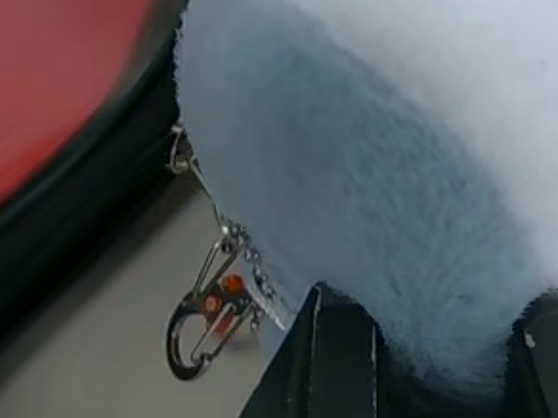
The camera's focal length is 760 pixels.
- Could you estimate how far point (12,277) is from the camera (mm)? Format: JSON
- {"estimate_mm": 151}
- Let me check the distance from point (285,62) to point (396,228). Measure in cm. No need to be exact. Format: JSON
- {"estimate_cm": 2}
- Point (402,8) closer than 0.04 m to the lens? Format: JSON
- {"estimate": false}
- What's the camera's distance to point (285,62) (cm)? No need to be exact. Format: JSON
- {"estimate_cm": 8}
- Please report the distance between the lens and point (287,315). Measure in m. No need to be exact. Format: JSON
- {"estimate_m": 0.09}
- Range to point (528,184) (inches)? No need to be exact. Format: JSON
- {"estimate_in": 3}
